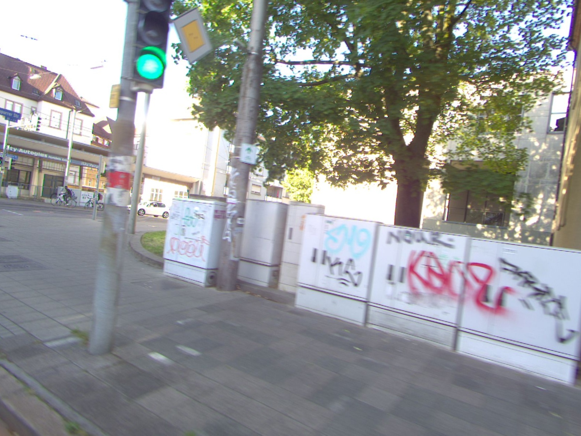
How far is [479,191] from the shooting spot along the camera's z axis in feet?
21.4

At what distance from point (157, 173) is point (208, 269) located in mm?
38838

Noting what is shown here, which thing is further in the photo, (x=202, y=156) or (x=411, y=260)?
(x=202, y=156)

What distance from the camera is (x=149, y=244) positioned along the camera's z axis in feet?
35.1

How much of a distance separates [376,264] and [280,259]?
83.2 inches

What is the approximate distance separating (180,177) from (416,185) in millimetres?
39747

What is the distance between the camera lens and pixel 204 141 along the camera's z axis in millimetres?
46755

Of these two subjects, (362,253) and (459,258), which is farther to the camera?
(362,253)

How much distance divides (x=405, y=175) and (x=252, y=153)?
347 cm

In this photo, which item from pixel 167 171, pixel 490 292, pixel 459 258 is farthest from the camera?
pixel 167 171

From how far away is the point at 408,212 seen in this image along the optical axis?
8.96 m

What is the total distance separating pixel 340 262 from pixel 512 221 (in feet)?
66.3

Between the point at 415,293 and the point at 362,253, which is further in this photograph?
the point at 362,253

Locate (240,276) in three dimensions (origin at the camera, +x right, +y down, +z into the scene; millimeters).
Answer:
(-907, 1027, 6590)

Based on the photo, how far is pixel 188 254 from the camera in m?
6.38

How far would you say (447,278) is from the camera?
4.23 metres

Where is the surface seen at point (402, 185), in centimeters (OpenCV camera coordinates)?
(286, -80, 898)

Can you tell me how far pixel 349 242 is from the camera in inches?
196

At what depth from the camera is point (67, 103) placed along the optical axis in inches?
2193

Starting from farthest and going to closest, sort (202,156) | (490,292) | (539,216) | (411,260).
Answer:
(202,156)
(539,216)
(411,260)
(490,292)

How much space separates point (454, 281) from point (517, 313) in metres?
0.72

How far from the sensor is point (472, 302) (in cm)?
404

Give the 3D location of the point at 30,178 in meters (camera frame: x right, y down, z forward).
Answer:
(-29.33, -4.28, 42.62)
